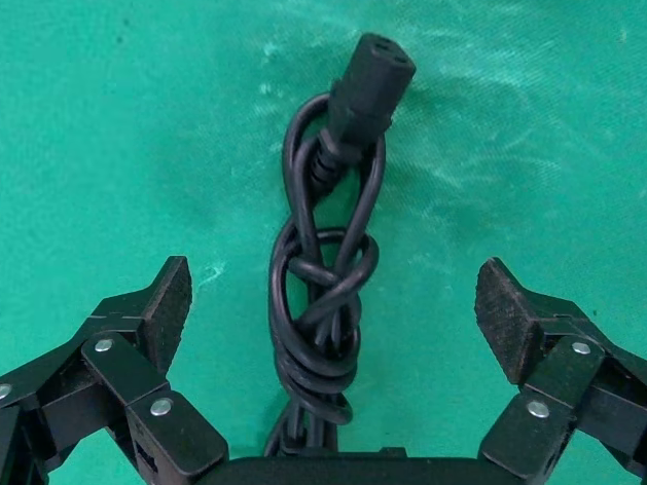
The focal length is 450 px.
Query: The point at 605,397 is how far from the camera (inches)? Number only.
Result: 4.0
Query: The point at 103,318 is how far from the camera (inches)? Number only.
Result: 4.6
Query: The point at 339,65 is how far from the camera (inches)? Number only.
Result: 6.7
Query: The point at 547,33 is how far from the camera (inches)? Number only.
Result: 6.6
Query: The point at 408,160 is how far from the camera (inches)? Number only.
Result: 7.1
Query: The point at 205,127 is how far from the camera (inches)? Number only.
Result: 7.1
